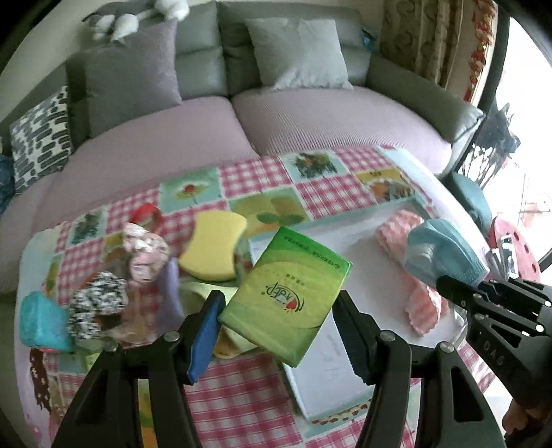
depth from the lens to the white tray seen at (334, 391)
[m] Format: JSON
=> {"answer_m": 0.181}
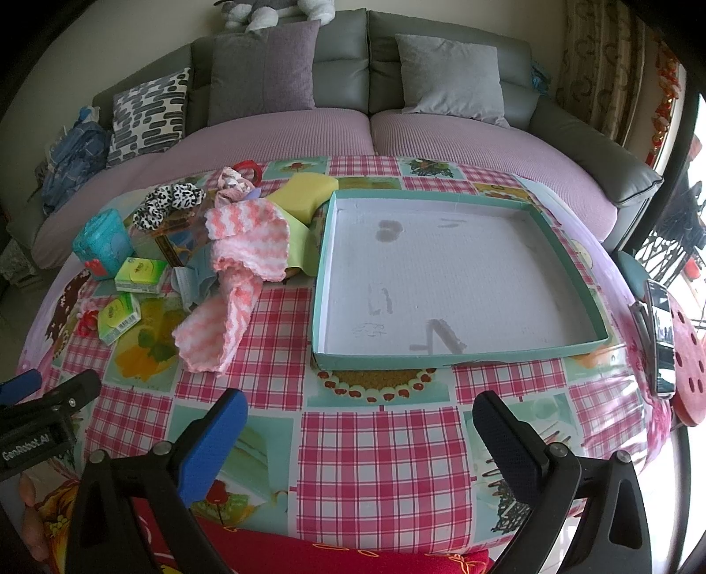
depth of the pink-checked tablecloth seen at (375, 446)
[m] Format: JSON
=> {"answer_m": 0.178}
